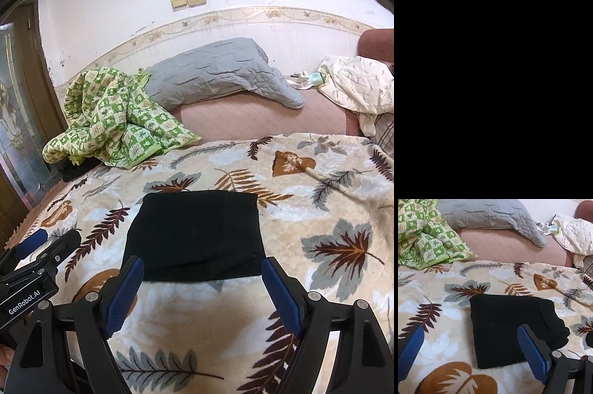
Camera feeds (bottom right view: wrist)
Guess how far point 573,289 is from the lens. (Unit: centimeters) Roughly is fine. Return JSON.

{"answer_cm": 50}

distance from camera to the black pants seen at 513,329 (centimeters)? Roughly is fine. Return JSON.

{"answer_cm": 25}

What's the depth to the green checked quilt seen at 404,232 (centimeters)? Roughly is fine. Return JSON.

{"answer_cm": 37}

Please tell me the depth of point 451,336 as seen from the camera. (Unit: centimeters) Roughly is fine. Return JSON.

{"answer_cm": 26}

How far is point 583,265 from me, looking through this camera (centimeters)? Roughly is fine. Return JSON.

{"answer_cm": 70}

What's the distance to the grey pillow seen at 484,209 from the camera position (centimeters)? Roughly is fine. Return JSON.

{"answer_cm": 54}

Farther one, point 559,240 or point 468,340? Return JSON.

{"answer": "point 559,240"}

